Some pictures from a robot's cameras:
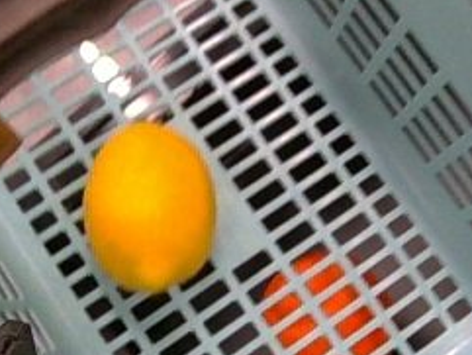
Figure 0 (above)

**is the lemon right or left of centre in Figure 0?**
Left

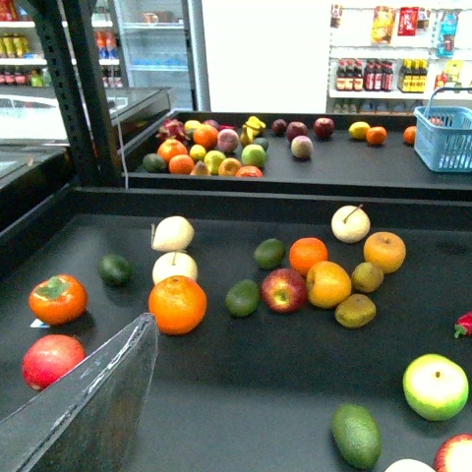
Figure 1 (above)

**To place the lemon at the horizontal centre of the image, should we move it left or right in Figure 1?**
Left

